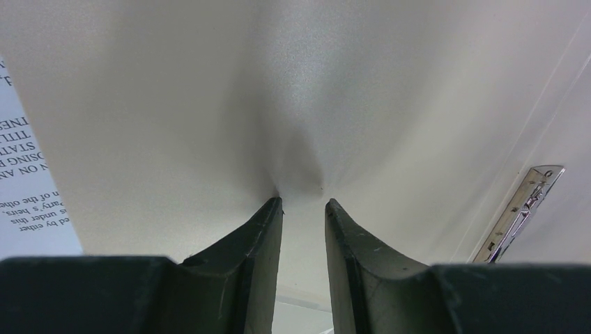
Euclidean distance to the metal clip from fingertips = 18.9 cm
